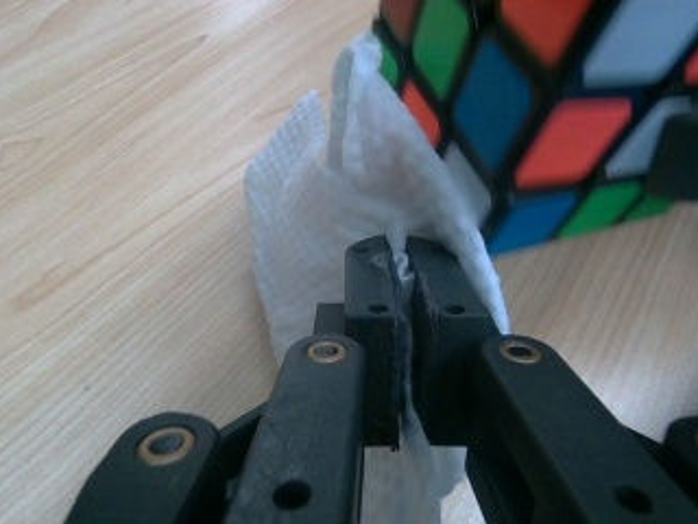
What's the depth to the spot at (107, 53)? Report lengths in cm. Roughly 22.0 cm from the viewpoint.
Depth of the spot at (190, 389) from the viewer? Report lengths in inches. 5.8 in from the camera.
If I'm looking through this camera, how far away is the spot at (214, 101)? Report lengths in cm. About 21.2 cm from the camera.
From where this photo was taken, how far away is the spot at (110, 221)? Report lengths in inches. Estimated at 6.9 in.
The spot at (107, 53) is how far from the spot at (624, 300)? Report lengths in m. I get 0.249 m.
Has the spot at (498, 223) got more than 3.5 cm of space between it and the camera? Yes.
